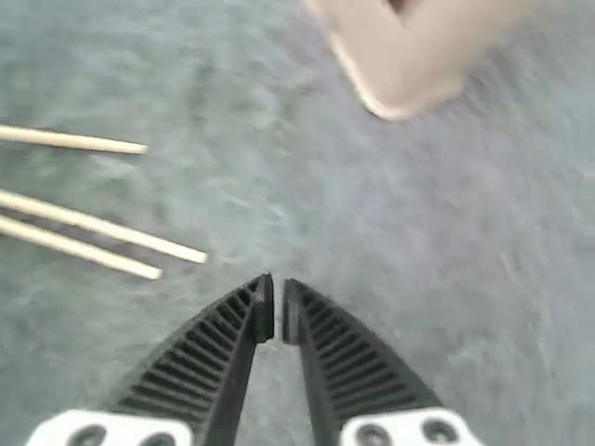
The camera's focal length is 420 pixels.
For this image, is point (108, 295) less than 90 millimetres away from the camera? No.
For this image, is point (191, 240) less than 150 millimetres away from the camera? No.
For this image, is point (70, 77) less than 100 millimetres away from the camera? No.
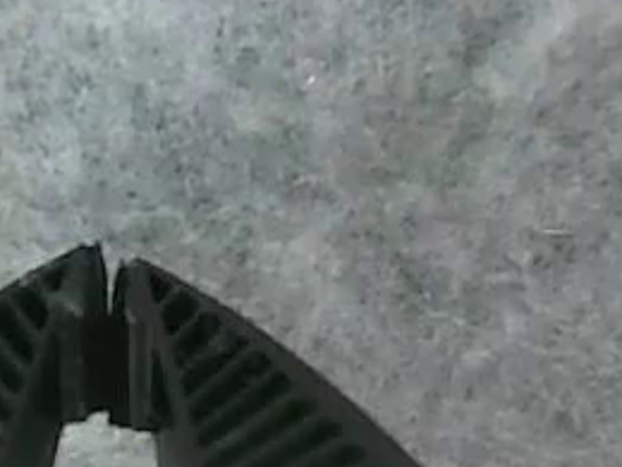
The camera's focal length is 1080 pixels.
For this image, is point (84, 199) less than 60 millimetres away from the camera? No.
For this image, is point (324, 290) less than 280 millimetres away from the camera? Yes.
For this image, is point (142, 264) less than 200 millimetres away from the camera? Yes.
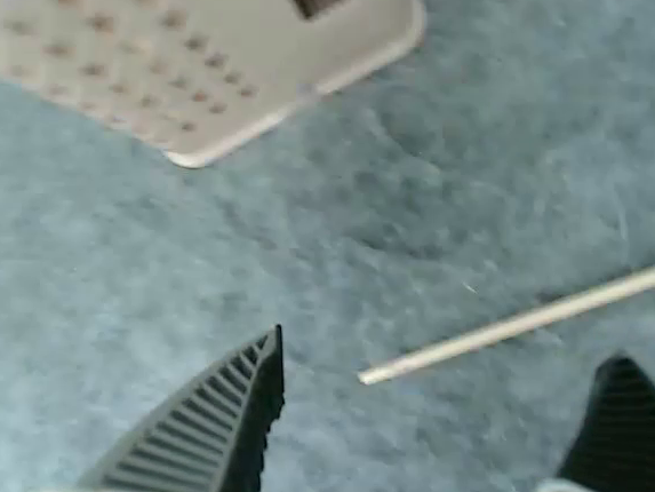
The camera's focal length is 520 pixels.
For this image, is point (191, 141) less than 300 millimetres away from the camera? Yes.
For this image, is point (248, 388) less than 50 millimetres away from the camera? No.
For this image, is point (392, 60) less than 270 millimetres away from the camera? Yes.
